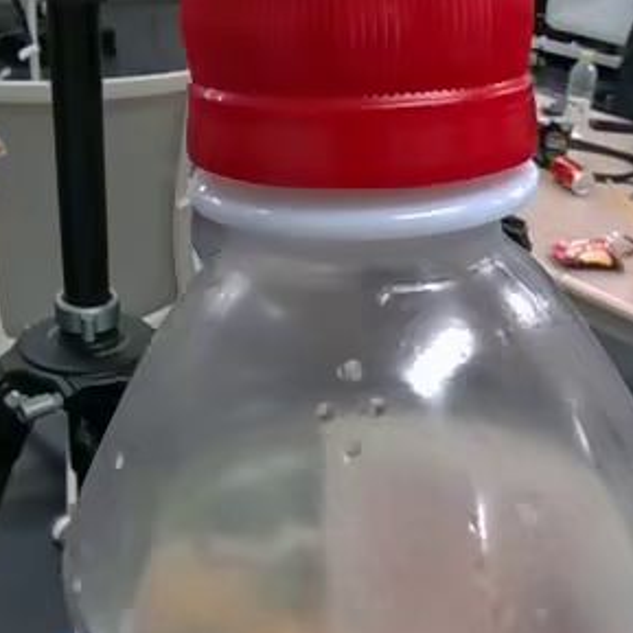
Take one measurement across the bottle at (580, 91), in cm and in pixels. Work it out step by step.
Real span ≈ 18.8 cm
Edge pixels: (573, 128), (589, 50)
Span in the image = √((589 - 573)² + (128 - 50)²) = 80 px
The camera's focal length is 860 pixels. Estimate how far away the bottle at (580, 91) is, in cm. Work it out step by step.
Distance = focal length × real span / span in the image = 860 × 18.8 / 80 = 202.1 cm
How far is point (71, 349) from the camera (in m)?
0.60
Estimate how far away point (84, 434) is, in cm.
63.1
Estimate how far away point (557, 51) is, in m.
6.53
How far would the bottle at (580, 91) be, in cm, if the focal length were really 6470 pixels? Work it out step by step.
Distance = focal length × real span / span in the image = 6470 × 18.8 / 80 = 1520.5 cm
